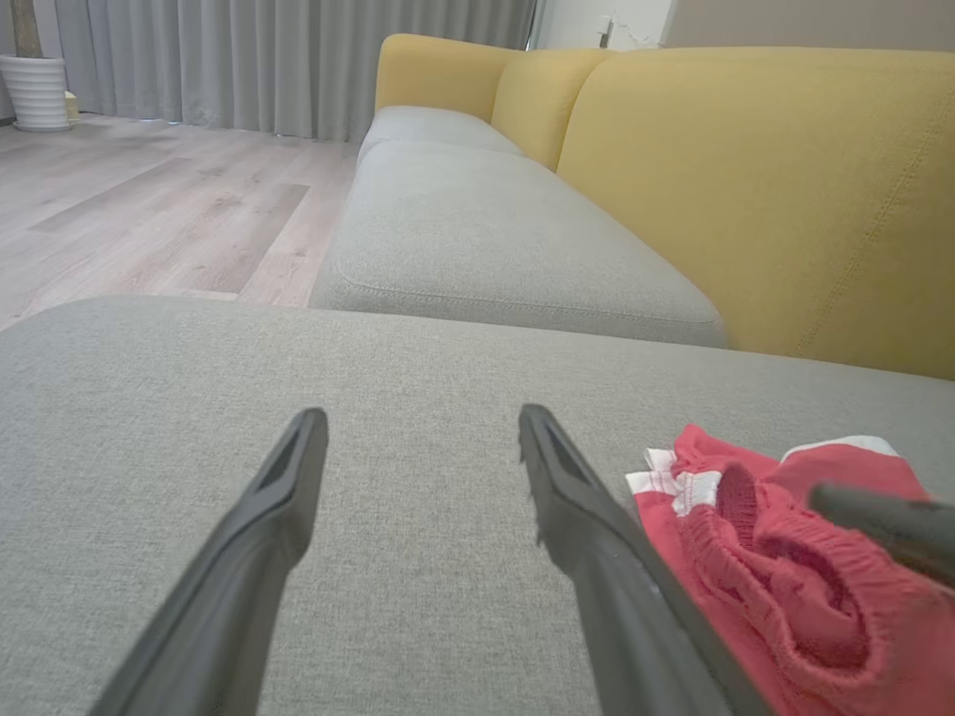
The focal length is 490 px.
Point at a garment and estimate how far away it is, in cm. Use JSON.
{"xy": [855, 639], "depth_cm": 15.1}
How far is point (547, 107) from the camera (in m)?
1.596
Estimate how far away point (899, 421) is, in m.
0.372
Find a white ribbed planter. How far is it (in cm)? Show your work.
Position in the image: (33, 73)
Edge pixels: (9, 95), (66, 89)
Apparent size = √((66 - 9)² + (95 - 89)²) = 57 px
Physical size ≈ 29.0 cm
Distance = focal length · physical size / apparent size = 490 · 29.0 / 57 = 249.3 cm
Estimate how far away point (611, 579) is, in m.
0.065
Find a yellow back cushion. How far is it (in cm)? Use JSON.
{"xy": [829, 175], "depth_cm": 56.3}
